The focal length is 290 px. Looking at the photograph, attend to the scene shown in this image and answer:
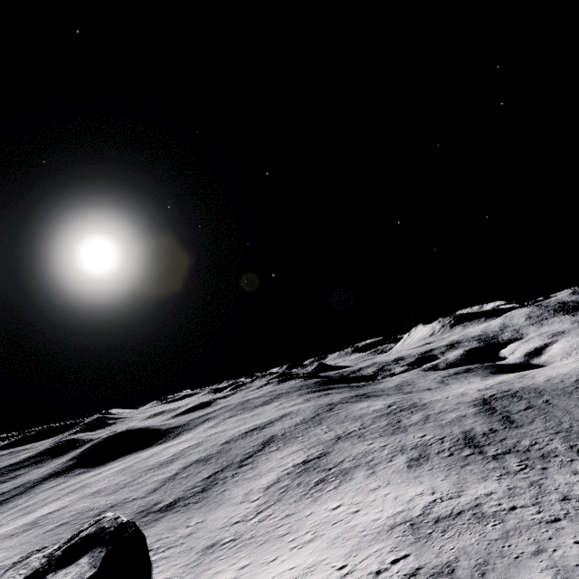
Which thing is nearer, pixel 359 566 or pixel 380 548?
pixel 359 566

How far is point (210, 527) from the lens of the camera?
35438 mm

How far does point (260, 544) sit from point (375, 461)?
17.8 meters

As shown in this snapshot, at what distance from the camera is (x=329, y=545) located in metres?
21.5

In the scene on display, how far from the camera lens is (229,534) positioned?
3184cm

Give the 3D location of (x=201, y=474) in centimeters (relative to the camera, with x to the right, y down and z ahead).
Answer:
(-1742, 3655, 5719)

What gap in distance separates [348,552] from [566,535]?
1264 cm

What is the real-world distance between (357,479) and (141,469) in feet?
226

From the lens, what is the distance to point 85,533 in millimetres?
32469

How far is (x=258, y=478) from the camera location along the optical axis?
4641cm

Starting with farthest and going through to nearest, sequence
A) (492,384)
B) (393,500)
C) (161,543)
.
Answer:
(492,384), (161,543), (393,500)

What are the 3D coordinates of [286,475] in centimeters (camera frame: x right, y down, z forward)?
(-48, 2798, 4356)

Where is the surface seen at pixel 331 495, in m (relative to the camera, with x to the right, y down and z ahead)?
(4.67, 22.86, 32.16)

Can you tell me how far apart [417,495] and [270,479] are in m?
25.5

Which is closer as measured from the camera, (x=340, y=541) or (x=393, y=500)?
(x=340, y=541)

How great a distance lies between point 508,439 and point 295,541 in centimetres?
2734

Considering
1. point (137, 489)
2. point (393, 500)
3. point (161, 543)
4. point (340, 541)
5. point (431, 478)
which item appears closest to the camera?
point (340, 541)

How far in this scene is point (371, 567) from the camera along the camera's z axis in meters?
17.2

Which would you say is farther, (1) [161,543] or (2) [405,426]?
(2) [405,426]

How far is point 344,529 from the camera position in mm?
23250

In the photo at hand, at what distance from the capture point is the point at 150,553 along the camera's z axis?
33.9m

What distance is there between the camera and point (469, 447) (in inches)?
1351

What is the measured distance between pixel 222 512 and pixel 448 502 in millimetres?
29746
